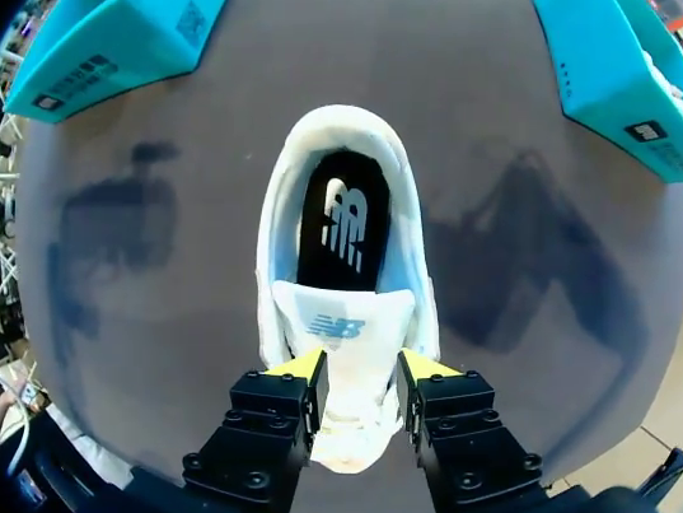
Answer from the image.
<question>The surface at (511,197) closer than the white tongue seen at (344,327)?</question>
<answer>no</answer>
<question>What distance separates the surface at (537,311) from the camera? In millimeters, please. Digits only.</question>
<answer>222</answer>
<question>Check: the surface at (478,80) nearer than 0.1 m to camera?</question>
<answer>no</answer>
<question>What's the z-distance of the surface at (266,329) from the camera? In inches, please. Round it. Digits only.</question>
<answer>5</answer>
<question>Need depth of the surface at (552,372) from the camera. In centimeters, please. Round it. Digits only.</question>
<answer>23</answer>
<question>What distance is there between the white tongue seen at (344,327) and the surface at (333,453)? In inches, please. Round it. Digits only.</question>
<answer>5</answer>
